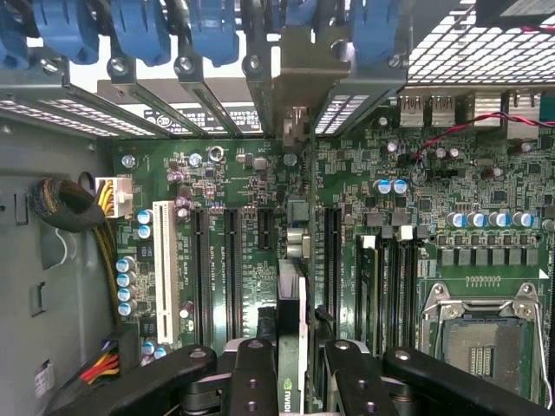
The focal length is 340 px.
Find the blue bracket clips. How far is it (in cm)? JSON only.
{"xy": [212, 29], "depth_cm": 8.7}
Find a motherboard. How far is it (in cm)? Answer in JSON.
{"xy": [261, 186], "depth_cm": 21.2}
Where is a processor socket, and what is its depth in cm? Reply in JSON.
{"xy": [480, 334], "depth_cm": 21.4}
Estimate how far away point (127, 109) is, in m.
0.14
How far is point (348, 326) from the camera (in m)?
0.21
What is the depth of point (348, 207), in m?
0.21
